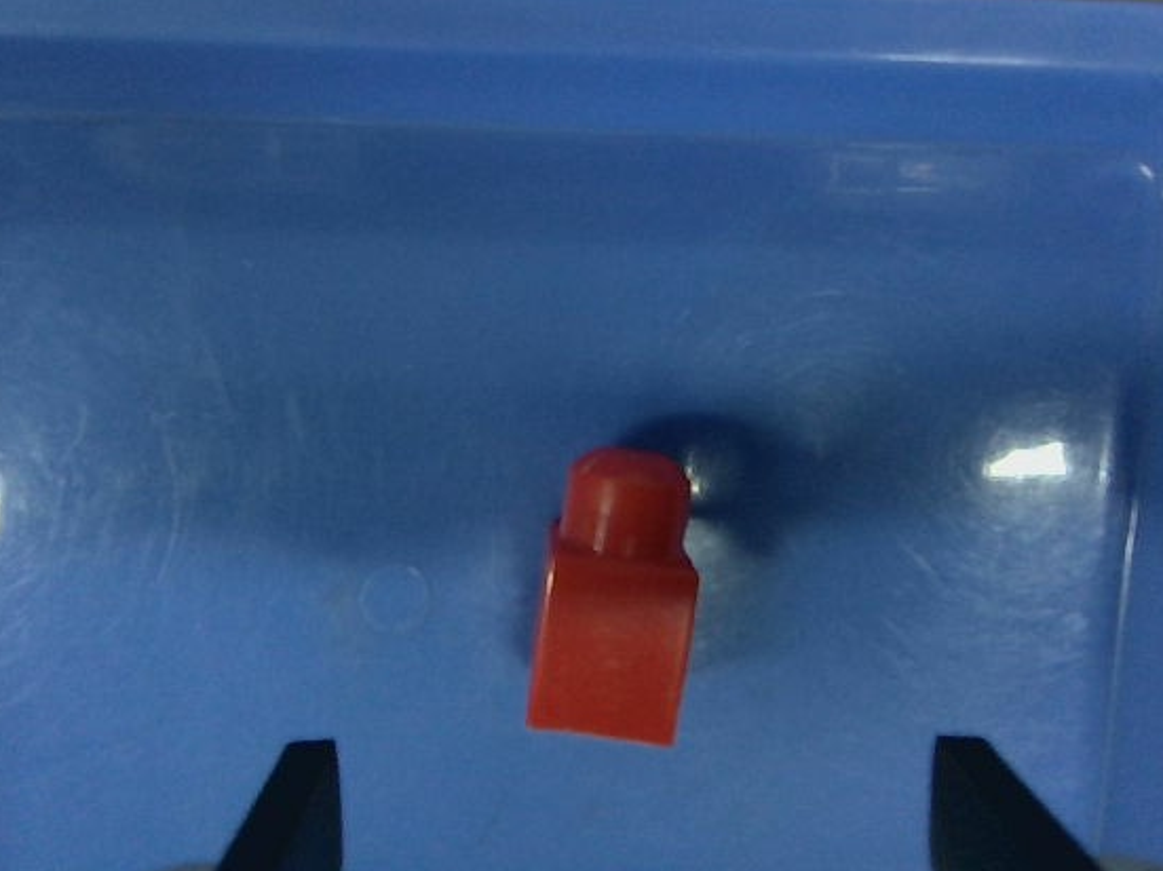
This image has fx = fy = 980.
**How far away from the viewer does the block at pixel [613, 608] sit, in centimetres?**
about 18.9 cm

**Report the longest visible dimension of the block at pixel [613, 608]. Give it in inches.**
about 2.3 in

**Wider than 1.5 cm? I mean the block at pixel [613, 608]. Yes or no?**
yes

